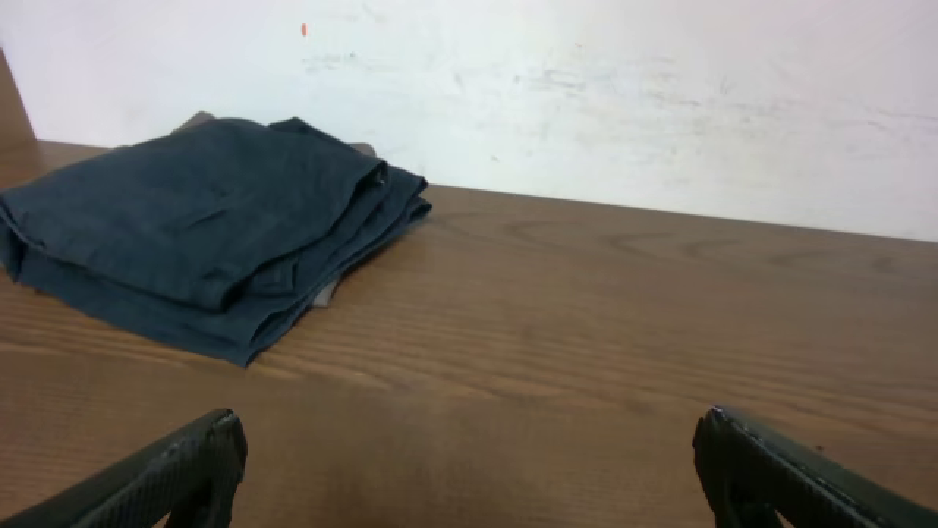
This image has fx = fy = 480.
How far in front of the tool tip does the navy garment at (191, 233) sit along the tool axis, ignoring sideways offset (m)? Something like 0.28 m.
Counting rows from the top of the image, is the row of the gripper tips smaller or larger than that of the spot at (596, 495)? The row number is smaller for the gripper tips.
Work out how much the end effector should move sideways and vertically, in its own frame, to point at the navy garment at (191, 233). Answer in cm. It's 22 cm left and 7 cm down.
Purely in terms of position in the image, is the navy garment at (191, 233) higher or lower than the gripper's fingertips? In the image, the navy garment at (191, 233) appears higher than the gripper's fingertips.
